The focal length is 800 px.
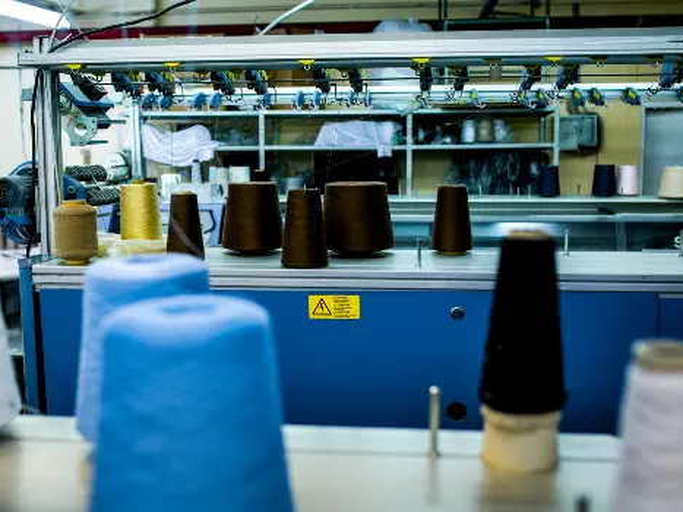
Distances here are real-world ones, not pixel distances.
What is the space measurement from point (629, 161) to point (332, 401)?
16.9 feet

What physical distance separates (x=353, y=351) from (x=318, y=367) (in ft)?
0.33

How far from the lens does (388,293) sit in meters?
2.03

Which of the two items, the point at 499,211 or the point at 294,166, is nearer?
the point at 499,211

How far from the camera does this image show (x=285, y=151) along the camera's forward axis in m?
6.13

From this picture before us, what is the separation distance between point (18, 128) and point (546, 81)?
4237 mm

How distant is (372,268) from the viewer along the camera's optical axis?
2.07 metres

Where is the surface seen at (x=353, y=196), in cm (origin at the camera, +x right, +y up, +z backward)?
(3, 16, -210)

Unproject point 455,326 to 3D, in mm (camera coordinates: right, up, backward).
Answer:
(289, -180, -2026)

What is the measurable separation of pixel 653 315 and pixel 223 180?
397cm

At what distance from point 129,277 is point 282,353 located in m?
1.24

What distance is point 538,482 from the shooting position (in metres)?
0.85

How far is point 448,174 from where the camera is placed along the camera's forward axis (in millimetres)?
6322

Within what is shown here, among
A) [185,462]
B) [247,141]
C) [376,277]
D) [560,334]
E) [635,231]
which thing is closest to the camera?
[185,462]

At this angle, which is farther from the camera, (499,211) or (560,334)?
(499,211)

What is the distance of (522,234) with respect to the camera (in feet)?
2.83

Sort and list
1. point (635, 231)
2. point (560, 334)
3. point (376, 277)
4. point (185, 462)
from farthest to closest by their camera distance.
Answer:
point (635, 231)
point (376, 277)
point (560, 334)
point (185, 462)

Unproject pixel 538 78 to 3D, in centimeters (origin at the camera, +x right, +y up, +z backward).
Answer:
(70, 63, -283)

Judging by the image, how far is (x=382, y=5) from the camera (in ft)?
21.4

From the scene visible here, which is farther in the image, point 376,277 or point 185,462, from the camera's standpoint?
point 376,277

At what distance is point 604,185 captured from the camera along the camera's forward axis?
5393mm

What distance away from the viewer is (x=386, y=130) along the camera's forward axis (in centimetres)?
576

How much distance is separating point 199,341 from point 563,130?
6.08 meters
